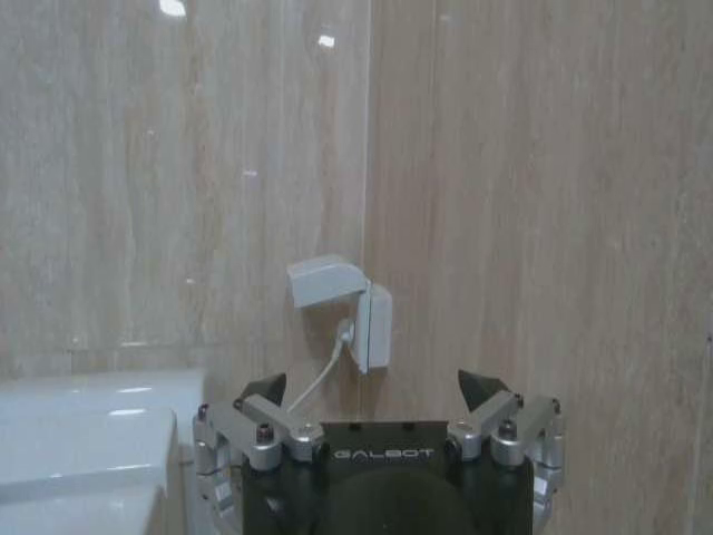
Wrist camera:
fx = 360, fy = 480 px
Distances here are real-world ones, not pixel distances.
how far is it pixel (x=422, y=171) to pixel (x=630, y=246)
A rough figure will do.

286 millimetres

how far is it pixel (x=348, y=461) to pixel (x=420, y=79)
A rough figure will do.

432 millimetres

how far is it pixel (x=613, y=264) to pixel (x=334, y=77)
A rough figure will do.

563 millimetres

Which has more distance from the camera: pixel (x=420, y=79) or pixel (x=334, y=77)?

pixel (x=334, y=77)

